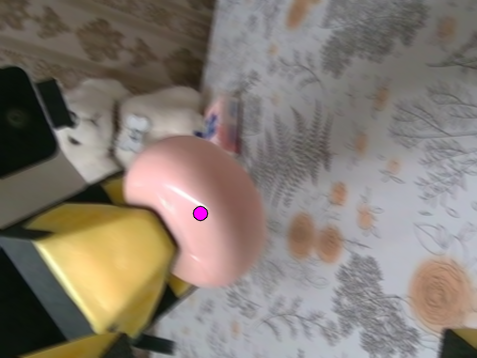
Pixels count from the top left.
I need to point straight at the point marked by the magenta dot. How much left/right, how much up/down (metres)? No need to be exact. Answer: 0.02 m left, 0.02 m up
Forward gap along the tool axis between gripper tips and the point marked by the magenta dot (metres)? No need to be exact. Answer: 0.03 m
